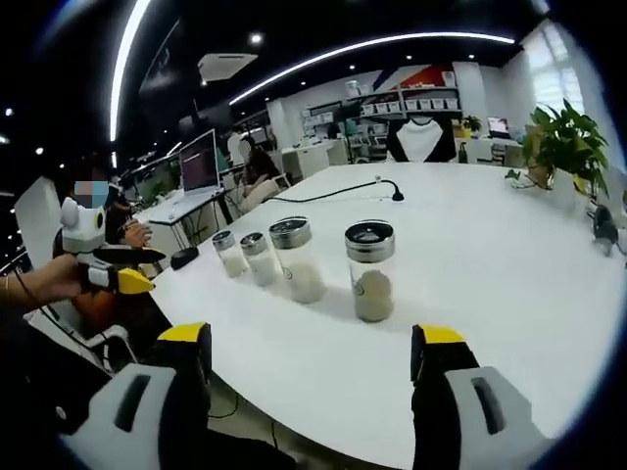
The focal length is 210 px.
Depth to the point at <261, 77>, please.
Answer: 3532 mm.
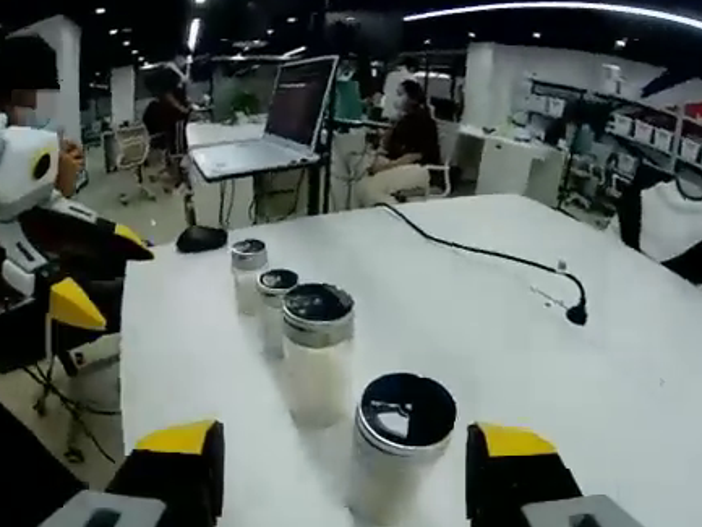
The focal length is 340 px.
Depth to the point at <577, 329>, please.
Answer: 426 mm.
